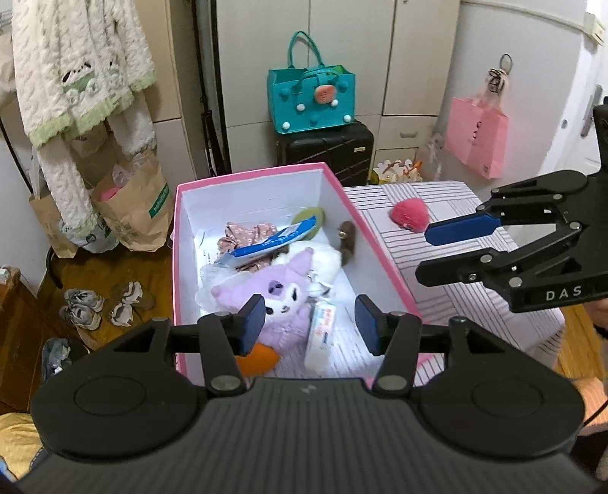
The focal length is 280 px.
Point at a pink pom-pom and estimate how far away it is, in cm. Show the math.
Location: (410, 213)
Edges: (393, 206), (429, 219)
Size in pixels = sqrt((429 - 393)**2 + (219 - 206)**2) = 38 px
Real size ~ 6.4 cm
Distance = focal length * real size / size in pixels = 280 * 6.4 / 38 = 47.2 cm
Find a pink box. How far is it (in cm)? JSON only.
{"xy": [271, 194], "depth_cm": 39.1}
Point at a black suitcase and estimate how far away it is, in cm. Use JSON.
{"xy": [345, 148], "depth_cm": 98.8}
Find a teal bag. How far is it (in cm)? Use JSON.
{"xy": [309, 98], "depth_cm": 86.7}
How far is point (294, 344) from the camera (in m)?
0.29
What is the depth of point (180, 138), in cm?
111.1
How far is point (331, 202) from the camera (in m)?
0.38
